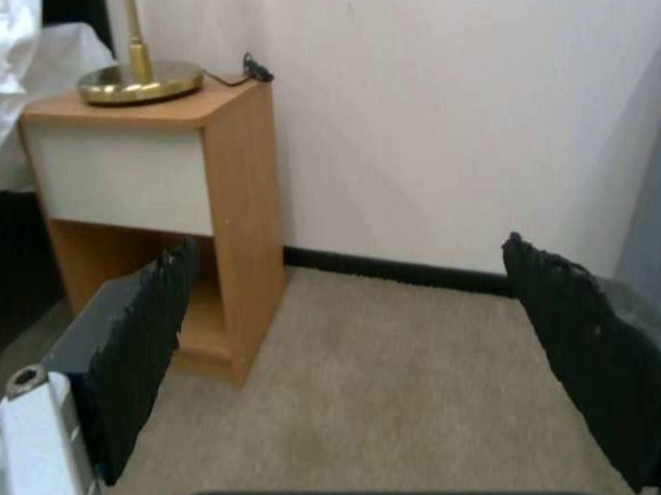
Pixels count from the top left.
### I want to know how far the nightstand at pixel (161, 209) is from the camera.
25.9 inches

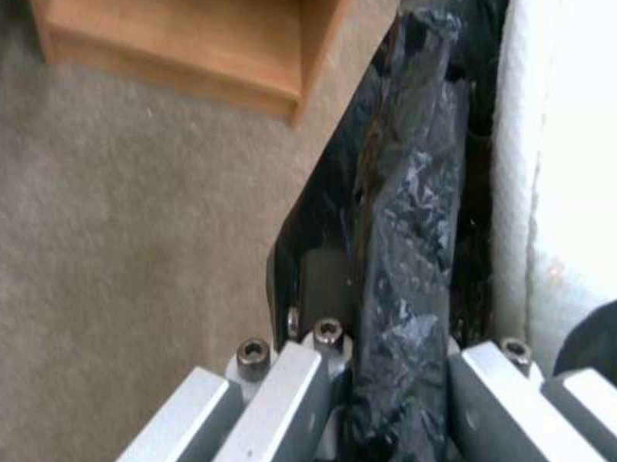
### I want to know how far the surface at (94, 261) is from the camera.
19.9 inches

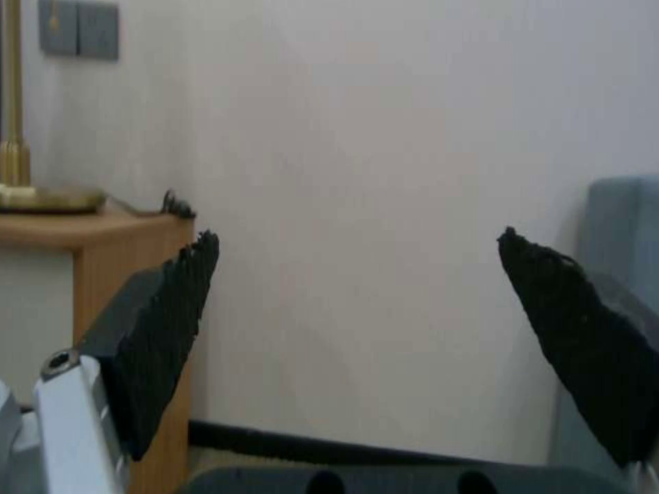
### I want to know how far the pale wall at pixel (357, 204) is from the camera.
29.2 inches

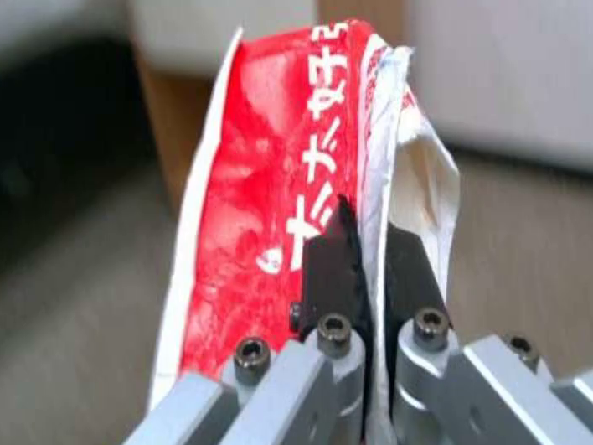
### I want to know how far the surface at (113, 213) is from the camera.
36.4 inches

